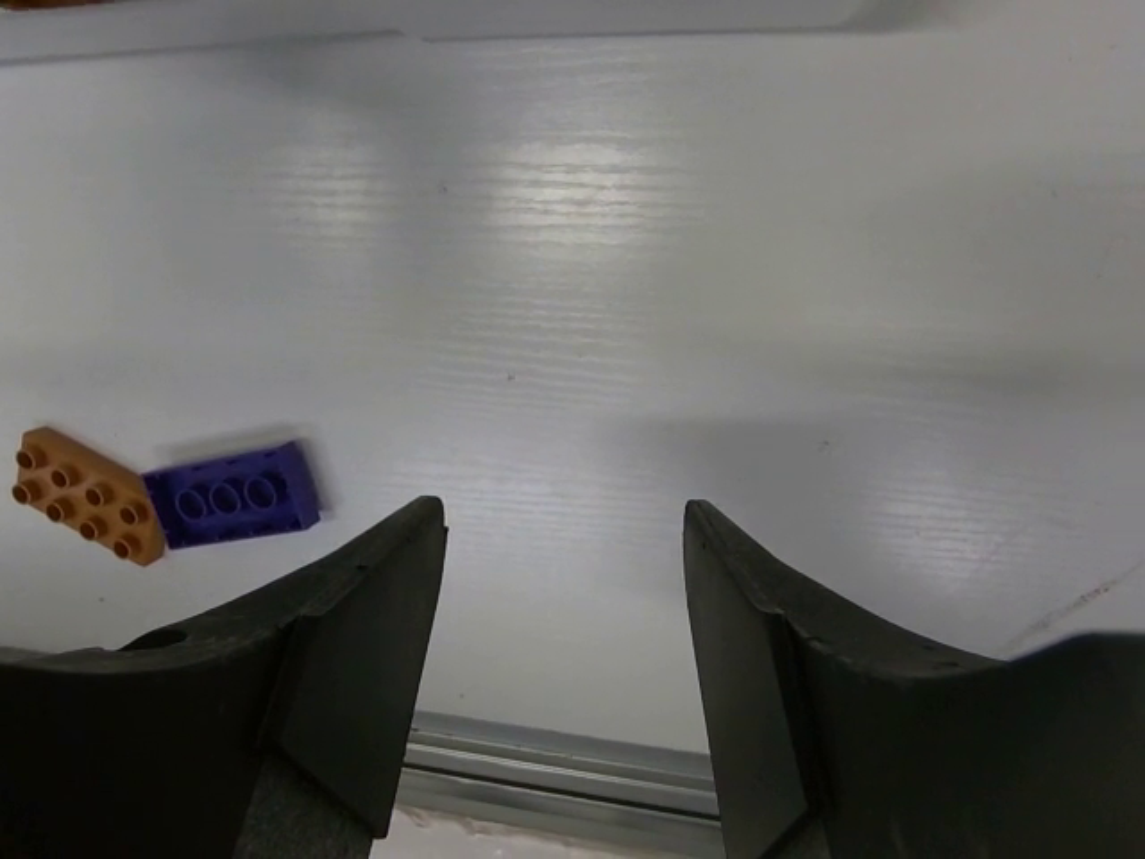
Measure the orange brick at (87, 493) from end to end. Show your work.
Physical size ≈ 6.5 cm
Endpoints: (16, 455), (161, 533)
Size in the image = √((161 − 16)² + (533 − 455)²) = 165 px
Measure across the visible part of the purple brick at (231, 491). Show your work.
Physical size ≈ 3.1 cm
Endpoints: (224, 458), (241, 538)
Size in the image = √((241 − 224)² + (538 − 458)²) = 82 px
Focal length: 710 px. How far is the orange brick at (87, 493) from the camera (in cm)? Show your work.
Depth = focal length × physical size / size in the image = 710 × 6.5 / 165 = 28.0 cm
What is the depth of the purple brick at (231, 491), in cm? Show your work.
Depth = focal length × physical size / size in the image = 710 × 3.1 / 82 = 26.8 cm
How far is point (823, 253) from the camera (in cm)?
19.7
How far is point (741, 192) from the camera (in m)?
0.197
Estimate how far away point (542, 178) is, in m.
0.208
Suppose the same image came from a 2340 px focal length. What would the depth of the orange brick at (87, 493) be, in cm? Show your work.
Depth = focal length × physical size / size in the image = 2340 × 6.5 / 165 = 92.2 cm
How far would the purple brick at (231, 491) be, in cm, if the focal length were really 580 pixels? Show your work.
Depth = focal length × physical size / size in the image = 580 × 3.1 / 82 = 21.9 cm
